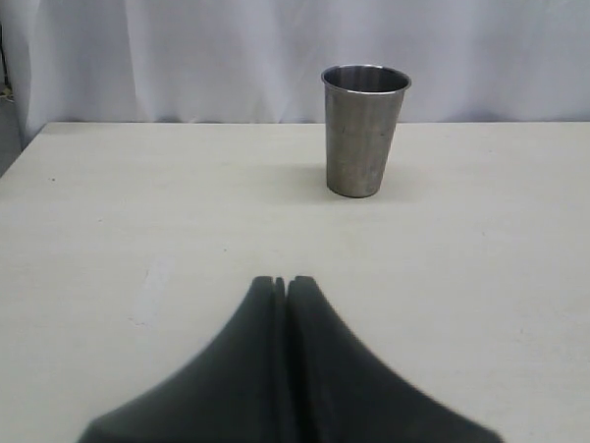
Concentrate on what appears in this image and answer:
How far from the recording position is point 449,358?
33.9 centimetres

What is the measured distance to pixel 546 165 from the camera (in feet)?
1.923

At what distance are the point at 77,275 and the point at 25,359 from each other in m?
0.085

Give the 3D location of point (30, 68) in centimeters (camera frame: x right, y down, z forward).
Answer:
(-30.8, -17.9, 56.1)

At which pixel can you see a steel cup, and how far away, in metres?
(363, 129), 0.461 metres

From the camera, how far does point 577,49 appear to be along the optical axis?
64.3 centimetres

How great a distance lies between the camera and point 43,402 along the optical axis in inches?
11.84

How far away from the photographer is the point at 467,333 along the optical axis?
1.176 ft

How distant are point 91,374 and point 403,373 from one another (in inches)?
8.01

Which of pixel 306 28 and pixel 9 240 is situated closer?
pixel 9 240

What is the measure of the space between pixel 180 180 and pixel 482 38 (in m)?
0.422

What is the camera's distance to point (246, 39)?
58.4cm

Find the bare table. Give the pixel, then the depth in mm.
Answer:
(490,287), 401 mm

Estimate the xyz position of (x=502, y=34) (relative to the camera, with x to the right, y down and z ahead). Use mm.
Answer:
(265, -239, 618)

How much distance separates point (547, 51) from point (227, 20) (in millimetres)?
419

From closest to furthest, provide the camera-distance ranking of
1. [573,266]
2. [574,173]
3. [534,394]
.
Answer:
[534,394]
[573,266]
[574,173]

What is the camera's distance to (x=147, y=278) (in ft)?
1.296

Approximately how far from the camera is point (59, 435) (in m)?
0.283
